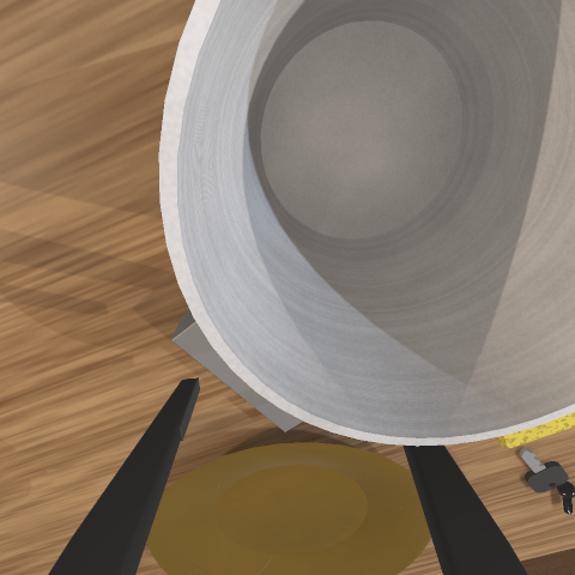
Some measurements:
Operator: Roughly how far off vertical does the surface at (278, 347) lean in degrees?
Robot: 1
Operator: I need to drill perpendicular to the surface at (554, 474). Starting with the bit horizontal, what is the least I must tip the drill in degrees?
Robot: 90
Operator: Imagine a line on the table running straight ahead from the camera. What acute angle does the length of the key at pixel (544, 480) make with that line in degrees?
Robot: 36
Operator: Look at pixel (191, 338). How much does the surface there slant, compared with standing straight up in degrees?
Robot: 90
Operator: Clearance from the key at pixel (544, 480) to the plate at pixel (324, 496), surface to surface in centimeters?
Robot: 6.0
